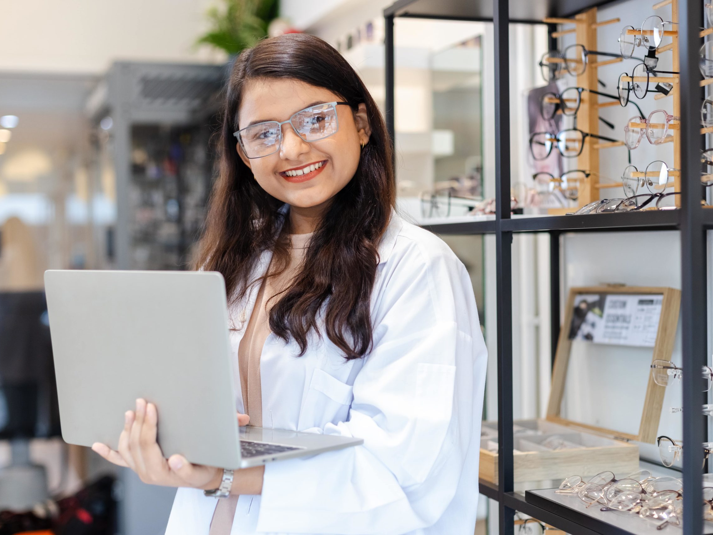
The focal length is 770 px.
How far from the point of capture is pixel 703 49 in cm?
121

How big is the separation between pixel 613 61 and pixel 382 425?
1049 millimetres

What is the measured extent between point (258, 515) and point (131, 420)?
26 cm

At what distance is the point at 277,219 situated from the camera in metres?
1.55

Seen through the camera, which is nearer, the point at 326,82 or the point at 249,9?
the point at 326,82

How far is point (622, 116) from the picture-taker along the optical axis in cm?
186

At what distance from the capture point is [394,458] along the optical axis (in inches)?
45.0

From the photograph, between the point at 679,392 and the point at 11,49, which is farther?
the point at 11,49

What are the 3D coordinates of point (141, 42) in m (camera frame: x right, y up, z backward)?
(-1.34, 1.40, -4.85)

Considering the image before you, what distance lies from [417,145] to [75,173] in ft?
10.5

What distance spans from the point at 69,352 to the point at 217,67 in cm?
347

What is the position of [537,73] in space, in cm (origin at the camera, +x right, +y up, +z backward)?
(53, 56, -222)

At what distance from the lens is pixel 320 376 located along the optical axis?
1.26 m

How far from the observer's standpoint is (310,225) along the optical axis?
1478mm

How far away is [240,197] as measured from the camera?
156 centimetres

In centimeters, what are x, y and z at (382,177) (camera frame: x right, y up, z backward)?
(5, 16, -140)

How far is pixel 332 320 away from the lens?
4.08 ft

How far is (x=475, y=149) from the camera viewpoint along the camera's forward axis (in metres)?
2.41

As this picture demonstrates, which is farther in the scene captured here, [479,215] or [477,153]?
[477,153]

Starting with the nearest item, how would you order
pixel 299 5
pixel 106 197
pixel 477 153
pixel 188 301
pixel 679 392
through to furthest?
1. pixel 188 301
2. pixel 679 392
3. pixel 477 153
4. pixel 299 5
5. pixel 106 197

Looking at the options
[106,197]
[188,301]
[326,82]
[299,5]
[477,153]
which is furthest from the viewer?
[106,197]

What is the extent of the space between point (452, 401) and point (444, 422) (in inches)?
1.3

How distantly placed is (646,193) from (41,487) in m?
3.44
